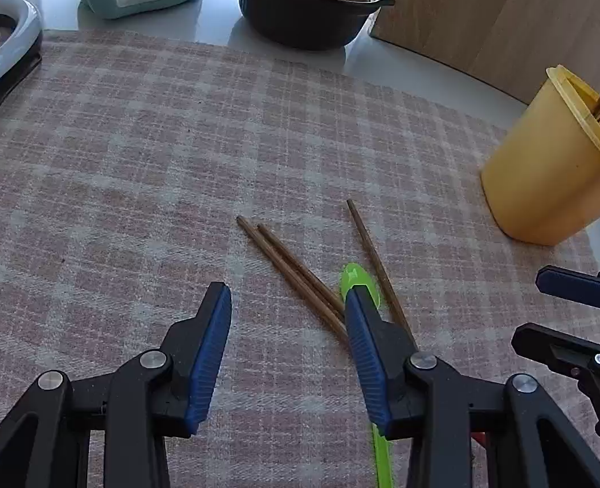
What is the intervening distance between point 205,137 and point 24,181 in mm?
140

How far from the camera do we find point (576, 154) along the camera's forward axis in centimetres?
20.0

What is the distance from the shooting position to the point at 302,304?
0.209m

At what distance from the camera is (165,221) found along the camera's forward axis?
205 millimetres

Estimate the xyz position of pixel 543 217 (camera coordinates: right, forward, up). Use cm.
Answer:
(21.8, 25.9, 1.7)

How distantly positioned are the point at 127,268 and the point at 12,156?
0.433 ft

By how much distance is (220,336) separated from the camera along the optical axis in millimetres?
103

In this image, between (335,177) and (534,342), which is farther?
(335,177)

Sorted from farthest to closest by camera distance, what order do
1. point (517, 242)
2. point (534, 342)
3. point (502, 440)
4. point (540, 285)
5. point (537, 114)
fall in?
point (517, 242)
point (537, 114)
point (540, 285)
point (534, 342)
point (502, 440)

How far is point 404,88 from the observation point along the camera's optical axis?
369 millimetres

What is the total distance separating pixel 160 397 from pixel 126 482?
29mm

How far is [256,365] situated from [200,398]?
0.361 feet

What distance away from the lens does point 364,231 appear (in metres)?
0.242

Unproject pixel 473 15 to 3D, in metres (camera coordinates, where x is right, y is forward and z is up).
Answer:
(0.255, 0.377, 0.315)

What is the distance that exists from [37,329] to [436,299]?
0.257 meters

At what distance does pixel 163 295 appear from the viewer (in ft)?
0.606

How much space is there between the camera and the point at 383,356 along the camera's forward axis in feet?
0.281

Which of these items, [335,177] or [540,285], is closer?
[540,285]

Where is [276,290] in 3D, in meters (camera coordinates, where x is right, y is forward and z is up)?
(-0.014, 0.207, -0.028)

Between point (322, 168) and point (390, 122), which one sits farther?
point (390, 122)

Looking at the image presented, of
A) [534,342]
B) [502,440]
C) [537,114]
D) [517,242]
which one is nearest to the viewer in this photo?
[502,440]

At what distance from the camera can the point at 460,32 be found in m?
0.402

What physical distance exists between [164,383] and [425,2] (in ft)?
1.652
